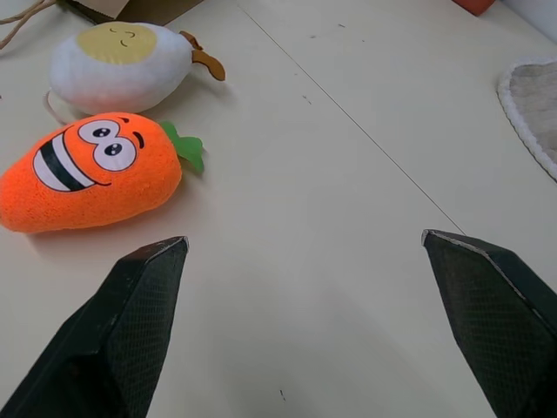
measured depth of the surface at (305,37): 33.3 centimeters
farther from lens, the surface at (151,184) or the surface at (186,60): the surface at (186,60)
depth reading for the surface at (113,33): 22.3 centimeters
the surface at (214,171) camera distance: 24.0 centimeters
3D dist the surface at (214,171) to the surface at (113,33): 11.1 centimeters
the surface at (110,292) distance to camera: 6.6 centimeters
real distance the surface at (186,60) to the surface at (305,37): 14.4 centimeters
